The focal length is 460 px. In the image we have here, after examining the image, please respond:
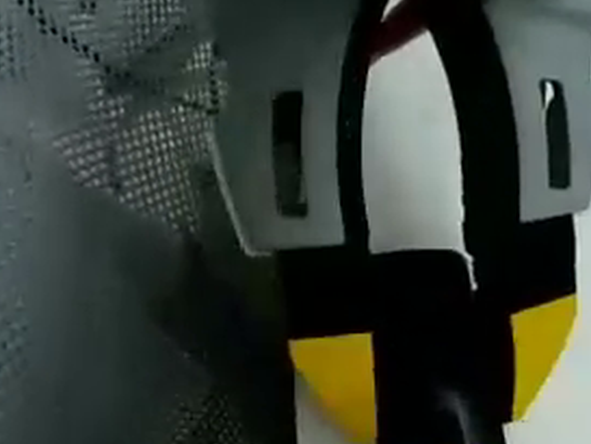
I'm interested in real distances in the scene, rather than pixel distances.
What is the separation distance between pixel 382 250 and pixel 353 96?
0.284 ft

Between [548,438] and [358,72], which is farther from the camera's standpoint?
[548,438]

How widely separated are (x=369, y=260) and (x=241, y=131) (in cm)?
4.4

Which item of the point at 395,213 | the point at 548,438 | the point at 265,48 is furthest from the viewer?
the point at 395,213

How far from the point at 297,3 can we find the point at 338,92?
0.022 meters

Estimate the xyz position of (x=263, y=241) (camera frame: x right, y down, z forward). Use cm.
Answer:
(-0.8, 0.5, 10.9)

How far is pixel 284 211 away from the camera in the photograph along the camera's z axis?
108 millimetres

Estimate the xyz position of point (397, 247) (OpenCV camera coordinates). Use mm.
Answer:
(40, 10, 177)

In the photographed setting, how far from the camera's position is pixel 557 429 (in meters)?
0.128

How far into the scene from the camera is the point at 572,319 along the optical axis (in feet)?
0.364

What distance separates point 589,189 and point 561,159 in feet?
0.041

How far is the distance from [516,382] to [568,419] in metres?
0.035

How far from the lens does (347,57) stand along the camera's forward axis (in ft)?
0.308

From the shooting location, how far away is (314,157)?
0.102m

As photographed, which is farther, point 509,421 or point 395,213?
point 395,213

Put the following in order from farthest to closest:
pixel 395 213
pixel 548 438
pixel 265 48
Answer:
pixel 395 213 → pixel 548 438 → pixel 265 48

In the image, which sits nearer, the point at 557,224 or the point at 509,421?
the point at 557,224

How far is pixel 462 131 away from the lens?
11.9cm

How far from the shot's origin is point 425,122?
0.209 metres

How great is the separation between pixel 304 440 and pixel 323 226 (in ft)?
0.272

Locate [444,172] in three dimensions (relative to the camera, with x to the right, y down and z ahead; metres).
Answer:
(0.065, -0.022, 0.192)

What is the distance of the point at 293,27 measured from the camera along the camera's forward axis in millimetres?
90

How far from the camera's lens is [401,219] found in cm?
18.3
